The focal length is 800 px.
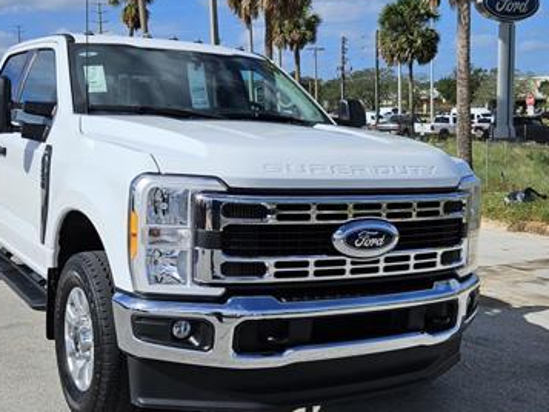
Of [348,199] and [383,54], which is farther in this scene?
[383,54]

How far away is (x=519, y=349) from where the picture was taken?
5685 millimetres

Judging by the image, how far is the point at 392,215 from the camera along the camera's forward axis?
12.4 ft

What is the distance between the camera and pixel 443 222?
13.2 feet

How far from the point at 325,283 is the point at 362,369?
1.50ft

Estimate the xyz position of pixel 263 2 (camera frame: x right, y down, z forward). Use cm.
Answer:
(-39, -736, 2929)

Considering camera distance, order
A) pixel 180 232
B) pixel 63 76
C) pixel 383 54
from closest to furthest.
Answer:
pixel 180 232 → pixel 63 76 → pixel 383 54

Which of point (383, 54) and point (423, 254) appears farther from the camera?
point (383, 54)

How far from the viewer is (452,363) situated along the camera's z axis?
4225 mm

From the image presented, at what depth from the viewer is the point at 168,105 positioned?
16.1 ft

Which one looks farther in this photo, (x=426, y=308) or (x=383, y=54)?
(x=383, y=54)

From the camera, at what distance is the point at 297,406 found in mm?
3634

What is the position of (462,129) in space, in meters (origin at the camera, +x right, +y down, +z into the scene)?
(3.64, -1.47, 15.62)

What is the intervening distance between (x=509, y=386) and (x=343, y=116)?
232cm

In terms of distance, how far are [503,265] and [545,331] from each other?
3247mm

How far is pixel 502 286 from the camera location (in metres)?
8.04

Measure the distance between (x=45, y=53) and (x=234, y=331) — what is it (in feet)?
9.84

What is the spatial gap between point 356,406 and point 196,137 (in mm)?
1805

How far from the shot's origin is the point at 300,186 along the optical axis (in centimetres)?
354

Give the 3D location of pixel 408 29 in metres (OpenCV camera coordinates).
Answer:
(8.69, -11.43, 52.54)

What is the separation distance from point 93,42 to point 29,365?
6.90 ft

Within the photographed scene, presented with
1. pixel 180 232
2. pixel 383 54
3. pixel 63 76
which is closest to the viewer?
pixel 180 232

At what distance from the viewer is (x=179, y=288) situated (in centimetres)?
348
